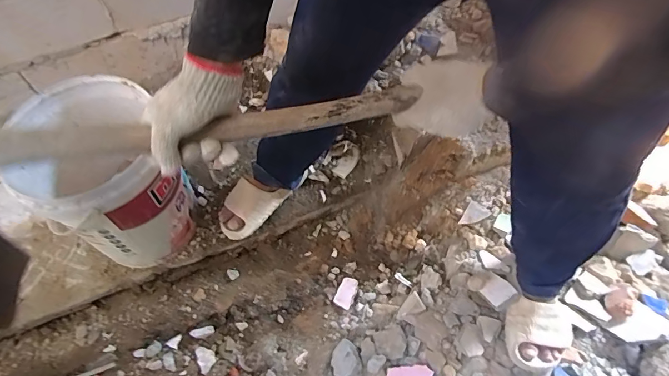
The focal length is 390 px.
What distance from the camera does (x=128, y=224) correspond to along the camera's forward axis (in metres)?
0.751

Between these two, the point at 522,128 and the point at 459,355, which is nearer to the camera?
the point at 522,128

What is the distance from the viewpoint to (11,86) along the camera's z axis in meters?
0.961

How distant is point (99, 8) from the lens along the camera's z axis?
37.49 inches

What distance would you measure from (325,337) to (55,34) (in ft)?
3.341

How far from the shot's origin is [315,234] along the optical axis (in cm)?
108.2

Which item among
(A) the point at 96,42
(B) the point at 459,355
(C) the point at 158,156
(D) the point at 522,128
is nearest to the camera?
(C) the point at 158,156

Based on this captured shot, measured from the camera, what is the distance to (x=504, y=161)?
3.421 ft

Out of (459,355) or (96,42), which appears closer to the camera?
(459,355)

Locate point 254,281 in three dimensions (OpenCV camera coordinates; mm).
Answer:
(-220, 255, 1043)

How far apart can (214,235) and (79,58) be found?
0.605 meters

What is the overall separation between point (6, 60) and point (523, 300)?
4.441 feet

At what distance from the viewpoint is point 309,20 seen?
616mm

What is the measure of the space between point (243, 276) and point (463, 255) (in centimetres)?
56.8

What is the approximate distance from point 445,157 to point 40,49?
1060 millimetres

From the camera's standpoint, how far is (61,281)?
0.911 metres

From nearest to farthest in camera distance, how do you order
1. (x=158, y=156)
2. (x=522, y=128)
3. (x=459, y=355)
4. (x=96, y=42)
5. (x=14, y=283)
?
(x=158, y=156)
(x=14, y=283)
(x=522, y=128)
(x=459, y=355)
(x=96, y=42)

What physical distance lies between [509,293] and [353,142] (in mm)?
514

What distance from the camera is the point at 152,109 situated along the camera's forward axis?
1.406 ft

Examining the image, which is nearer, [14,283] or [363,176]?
[14,283]

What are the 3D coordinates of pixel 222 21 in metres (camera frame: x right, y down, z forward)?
(-0.117, -0.172, 0.405)

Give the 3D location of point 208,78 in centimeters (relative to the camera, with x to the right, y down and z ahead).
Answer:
(-13.7, -11.7, 41.7)

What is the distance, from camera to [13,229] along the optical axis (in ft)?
3.137
